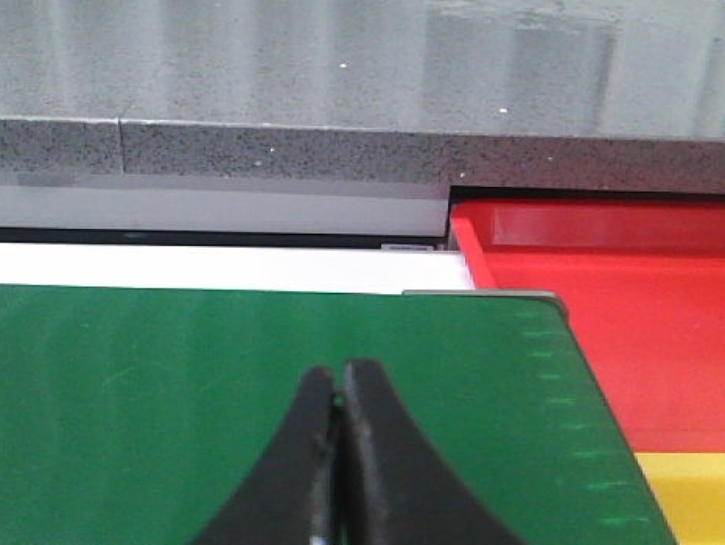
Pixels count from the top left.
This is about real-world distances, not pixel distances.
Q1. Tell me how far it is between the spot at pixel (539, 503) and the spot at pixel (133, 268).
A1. roughly 13.5 in

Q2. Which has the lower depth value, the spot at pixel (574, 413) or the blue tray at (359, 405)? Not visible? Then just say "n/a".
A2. n/a

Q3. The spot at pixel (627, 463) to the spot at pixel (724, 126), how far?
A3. roughly 13.4 in

